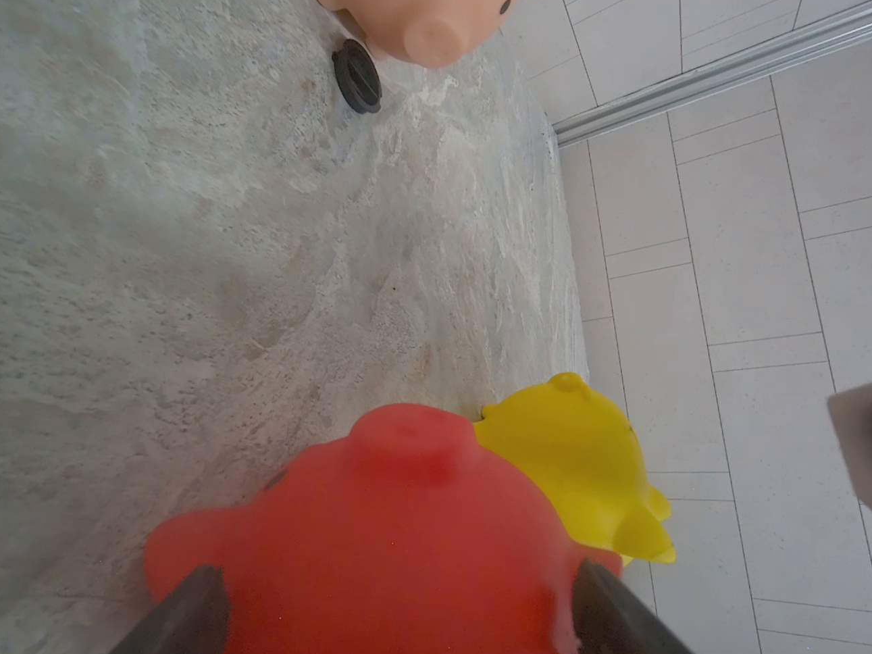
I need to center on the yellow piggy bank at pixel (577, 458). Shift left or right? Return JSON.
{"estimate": "right"}
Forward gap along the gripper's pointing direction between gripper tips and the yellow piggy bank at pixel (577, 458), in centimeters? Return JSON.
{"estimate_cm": 13.8}
